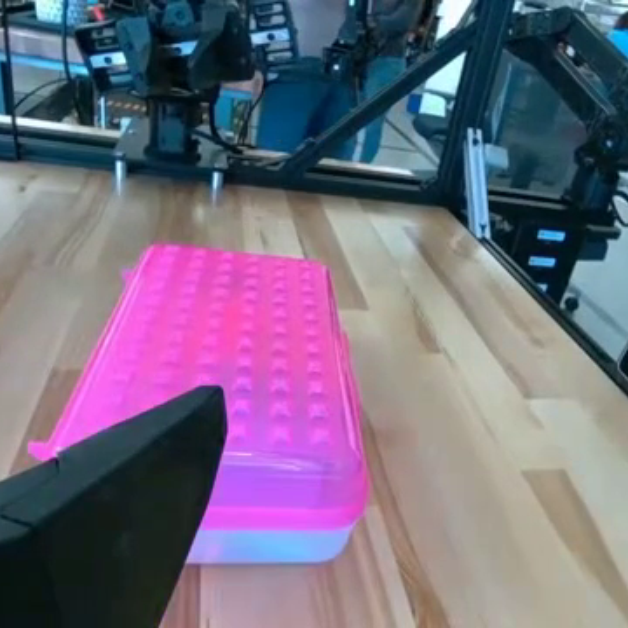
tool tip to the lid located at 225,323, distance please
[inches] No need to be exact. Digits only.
8

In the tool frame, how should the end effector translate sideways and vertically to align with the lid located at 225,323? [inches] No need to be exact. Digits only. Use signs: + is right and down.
(-4, 2)

